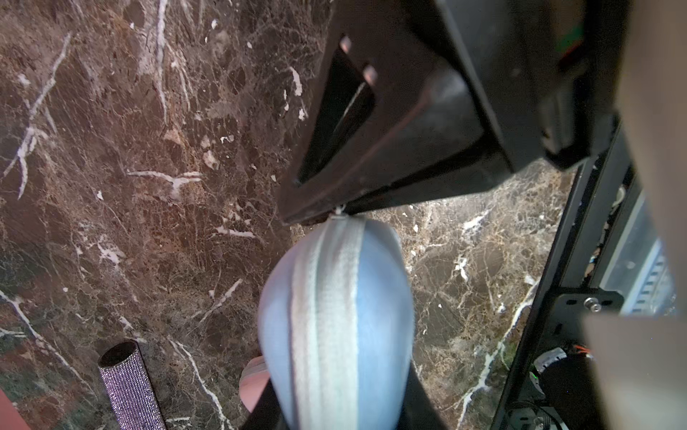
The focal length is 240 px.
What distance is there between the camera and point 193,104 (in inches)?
8.16

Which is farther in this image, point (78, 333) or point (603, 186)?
point (78, 333)

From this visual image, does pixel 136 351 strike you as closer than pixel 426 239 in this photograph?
No

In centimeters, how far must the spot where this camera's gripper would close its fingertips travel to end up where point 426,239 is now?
17.4

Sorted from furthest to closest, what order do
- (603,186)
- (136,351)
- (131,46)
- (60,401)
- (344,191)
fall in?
(60,401)
(136,351)
(603,186)
(131,46)
(344,191)

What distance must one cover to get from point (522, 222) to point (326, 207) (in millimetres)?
234

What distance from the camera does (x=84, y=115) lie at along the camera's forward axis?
0.703 ft

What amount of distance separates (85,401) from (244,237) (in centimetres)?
37.6

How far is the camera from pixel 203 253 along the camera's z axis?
0.258 m

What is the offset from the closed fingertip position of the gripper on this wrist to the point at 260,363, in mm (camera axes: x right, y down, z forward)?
(-89, 118, 185)

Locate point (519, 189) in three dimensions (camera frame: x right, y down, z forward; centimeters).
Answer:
(16.8, -1.7, 22.2)

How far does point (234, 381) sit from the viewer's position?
324 mm

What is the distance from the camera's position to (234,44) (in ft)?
0.627

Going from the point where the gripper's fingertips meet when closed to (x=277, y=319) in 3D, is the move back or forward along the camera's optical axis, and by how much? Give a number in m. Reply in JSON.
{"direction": "back", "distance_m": 0.038}

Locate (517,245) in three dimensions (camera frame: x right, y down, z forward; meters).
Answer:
(0.181, 0.035, 0.241)

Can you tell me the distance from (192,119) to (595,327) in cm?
44.1

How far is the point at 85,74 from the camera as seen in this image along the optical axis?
0.665 feet

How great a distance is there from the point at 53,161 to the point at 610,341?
587 millimetres

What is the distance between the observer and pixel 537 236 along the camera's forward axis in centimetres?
23.7

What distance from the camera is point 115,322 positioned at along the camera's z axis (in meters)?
0.297

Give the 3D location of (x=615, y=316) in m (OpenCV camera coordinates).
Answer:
(0.284, 0.102, 0.245)

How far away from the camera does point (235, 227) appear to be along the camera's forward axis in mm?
246

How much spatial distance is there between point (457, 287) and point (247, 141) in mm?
255

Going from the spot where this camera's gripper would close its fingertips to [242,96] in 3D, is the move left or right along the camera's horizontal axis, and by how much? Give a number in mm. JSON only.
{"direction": "left", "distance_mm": 80}

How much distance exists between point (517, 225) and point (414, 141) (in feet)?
0.784

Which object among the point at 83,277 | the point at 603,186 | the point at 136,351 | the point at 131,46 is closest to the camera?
the point at 131,46

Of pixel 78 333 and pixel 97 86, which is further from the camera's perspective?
pixel 78 333
